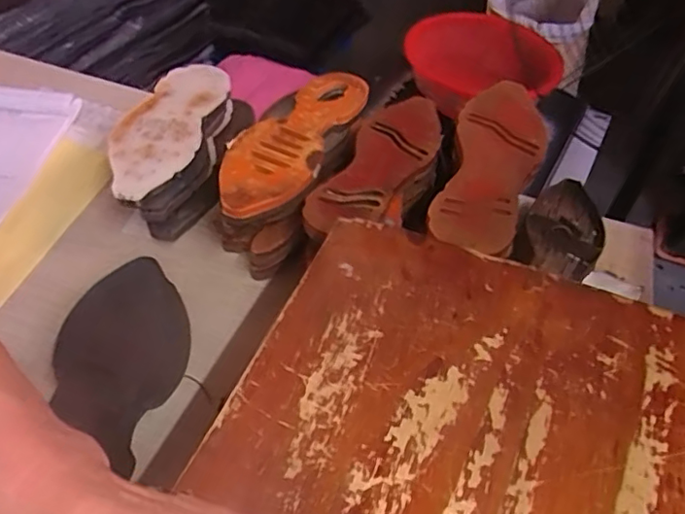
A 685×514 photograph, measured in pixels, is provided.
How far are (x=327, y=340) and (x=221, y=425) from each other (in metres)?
0.096

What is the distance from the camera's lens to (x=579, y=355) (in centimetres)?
41.4

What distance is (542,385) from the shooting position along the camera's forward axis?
1.307ft

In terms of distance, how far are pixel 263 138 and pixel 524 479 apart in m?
0.483

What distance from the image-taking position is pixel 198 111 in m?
0.760

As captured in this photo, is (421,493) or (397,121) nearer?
(421,493)

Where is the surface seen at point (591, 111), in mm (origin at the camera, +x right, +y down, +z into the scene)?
(706, -413, 1593)

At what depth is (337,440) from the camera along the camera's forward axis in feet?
1.228

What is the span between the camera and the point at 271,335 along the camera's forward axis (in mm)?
432

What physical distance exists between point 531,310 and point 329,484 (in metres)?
0.207

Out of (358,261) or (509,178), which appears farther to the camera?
(509,178)

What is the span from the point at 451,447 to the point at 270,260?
1.202ft

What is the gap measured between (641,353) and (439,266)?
0.557 ft

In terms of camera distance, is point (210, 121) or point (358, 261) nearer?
point (358, 261)

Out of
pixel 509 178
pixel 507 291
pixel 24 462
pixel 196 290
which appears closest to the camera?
pixel 24 462

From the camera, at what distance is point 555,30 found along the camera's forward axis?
157.0 centimetres

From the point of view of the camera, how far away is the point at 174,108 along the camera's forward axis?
2.492 ft

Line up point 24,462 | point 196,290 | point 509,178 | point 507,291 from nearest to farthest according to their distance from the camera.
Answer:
point 24,462 < point 507,291 < point 509,178 < point 196,290

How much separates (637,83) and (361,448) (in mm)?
1192

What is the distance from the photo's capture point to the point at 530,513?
13.40 inches

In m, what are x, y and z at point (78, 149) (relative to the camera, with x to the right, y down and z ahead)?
(-0.382, -0.155, 0.869)

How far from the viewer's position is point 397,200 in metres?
0.650

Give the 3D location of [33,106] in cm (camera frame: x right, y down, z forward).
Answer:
(-45.2, -22.0, 88.7)
